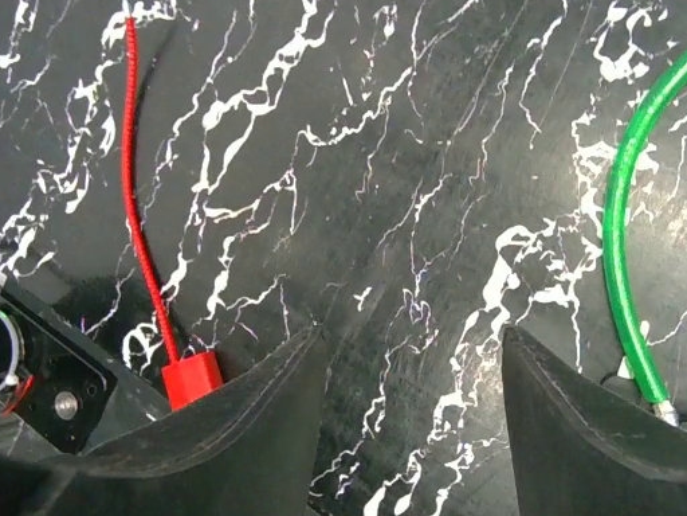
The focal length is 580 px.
[request] Depth reading at point (209, 34)? Tell me briefly.
[reply] 40.4 cm from the camera.
[request] Is point (350, 410) nearer than 20 cm to the camera or not? Write 1 for yes and 0 for no.
[reply] 0
[request] Estimate depth: point (318, 165). Answer in a sentence.
[reply] It's 37.1 cm away.
[request] Is it the case that point (67, 277) lies farther from the camera than point (345, 140)? Write 1 for yes and 0 for no.
[reply] 1
